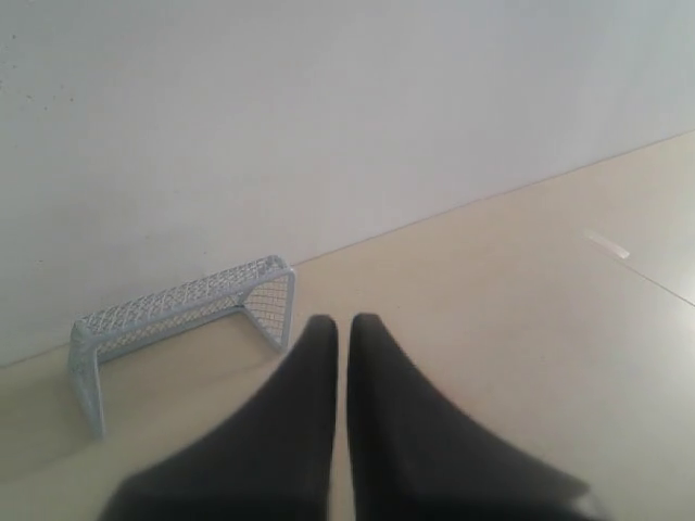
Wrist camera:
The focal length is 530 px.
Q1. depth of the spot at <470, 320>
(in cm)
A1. 70.5 centimeters

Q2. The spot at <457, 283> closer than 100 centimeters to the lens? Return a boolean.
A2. True

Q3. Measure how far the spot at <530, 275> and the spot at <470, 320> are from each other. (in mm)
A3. 165 millimeters

